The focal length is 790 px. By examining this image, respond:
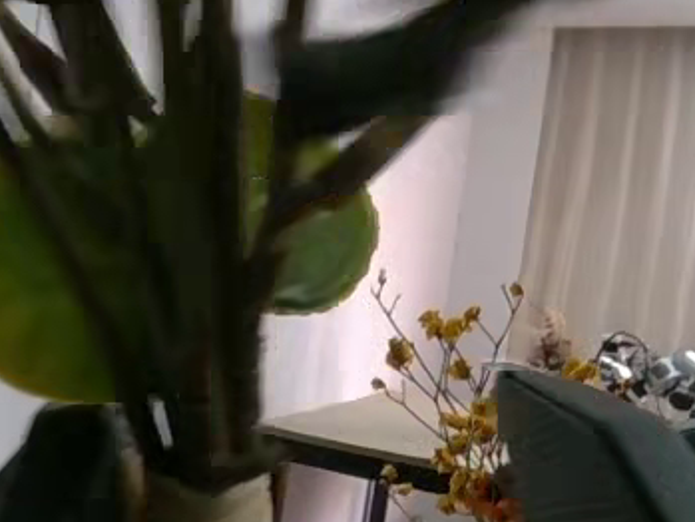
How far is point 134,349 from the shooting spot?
8.7 centimetres

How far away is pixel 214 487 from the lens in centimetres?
8.8

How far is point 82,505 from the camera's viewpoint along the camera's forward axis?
72 millimetres

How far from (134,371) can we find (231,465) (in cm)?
1.6

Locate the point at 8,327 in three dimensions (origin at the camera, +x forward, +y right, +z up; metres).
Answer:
(0.088, -0.040, -0.008)

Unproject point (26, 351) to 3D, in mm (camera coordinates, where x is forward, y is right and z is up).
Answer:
(89, -38, -11)

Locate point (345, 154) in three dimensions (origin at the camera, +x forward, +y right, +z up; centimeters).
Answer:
(8.5, 0.0, 1.1)

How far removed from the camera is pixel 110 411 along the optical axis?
88 mm

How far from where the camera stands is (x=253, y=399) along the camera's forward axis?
9.0 centimetres

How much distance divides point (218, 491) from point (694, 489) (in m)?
0.050

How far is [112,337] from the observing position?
0.286 feet

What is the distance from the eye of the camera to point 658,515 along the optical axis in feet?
0.229

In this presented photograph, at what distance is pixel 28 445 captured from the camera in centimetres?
8.2

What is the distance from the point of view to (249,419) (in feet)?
0.296
